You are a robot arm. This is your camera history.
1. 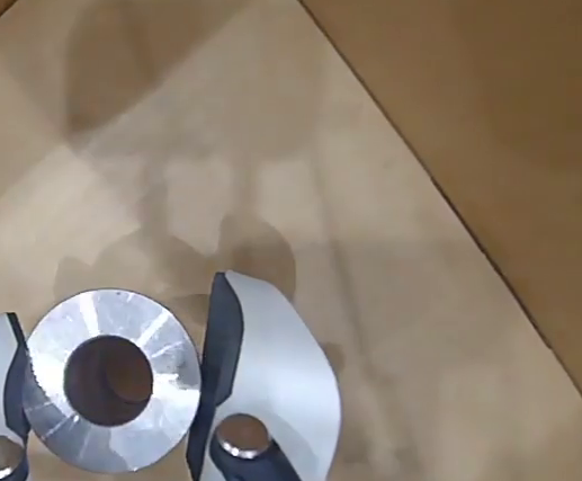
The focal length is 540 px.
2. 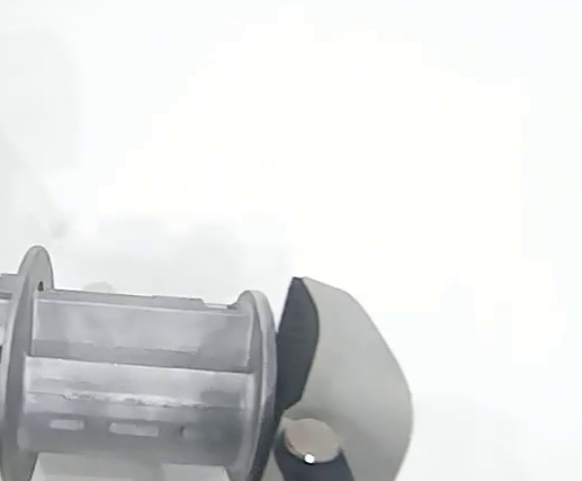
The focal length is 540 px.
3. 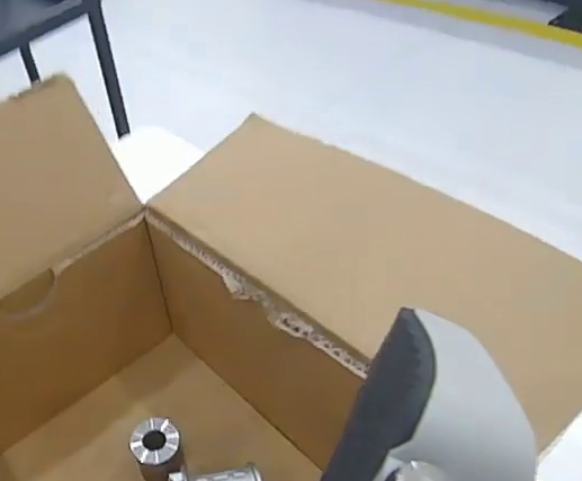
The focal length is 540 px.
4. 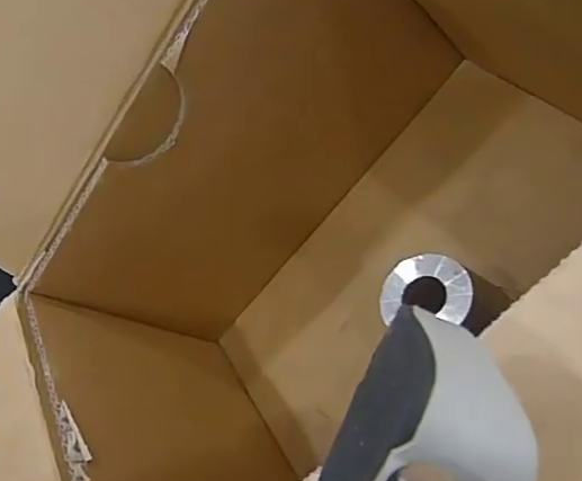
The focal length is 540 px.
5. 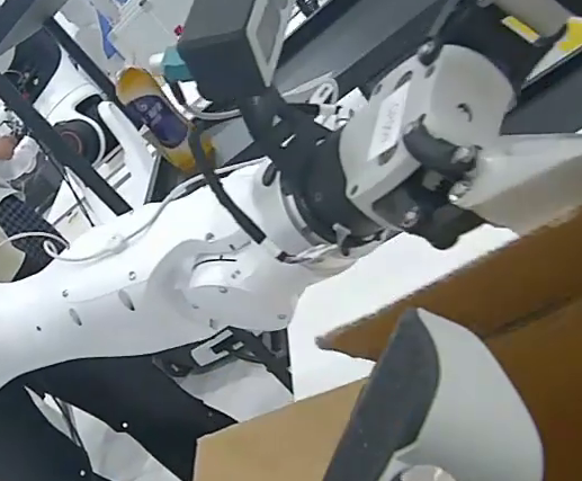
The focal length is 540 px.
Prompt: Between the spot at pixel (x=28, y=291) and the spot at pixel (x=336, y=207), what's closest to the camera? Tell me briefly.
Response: Should be the spot at pixel (x=336, y=207).

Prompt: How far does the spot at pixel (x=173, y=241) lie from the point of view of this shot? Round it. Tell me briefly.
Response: 14 inches or so.

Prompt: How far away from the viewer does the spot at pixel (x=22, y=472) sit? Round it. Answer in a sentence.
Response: It's roughly 29 inches from the lens.

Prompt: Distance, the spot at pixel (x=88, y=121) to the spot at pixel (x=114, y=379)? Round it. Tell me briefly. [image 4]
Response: Around 5 inches, point to point.

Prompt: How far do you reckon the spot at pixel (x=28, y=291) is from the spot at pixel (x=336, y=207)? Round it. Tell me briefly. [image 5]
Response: Approximately 11 inches.

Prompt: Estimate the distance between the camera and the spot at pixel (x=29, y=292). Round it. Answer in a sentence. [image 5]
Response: I'd say 17 inches.

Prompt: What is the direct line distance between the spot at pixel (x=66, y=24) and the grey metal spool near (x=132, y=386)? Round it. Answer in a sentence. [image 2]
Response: That's roughly 5 inches.

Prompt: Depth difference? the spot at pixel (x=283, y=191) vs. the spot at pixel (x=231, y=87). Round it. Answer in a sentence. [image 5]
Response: It's 3 inches farther away.

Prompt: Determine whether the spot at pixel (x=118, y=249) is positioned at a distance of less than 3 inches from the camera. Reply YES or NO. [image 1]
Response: NO

